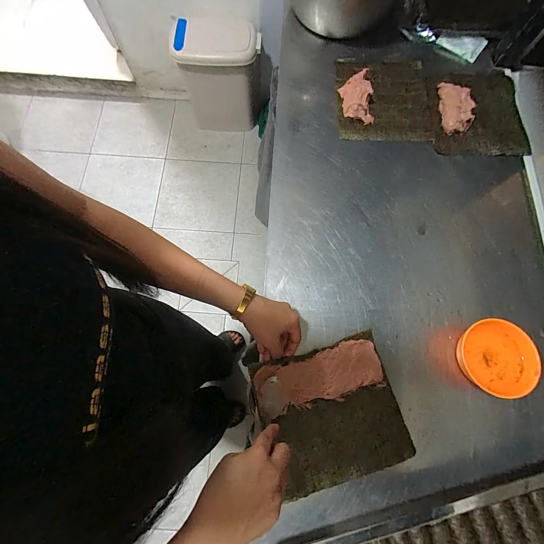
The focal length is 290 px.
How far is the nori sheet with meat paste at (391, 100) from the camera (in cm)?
57.6
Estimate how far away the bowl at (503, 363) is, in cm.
41.9
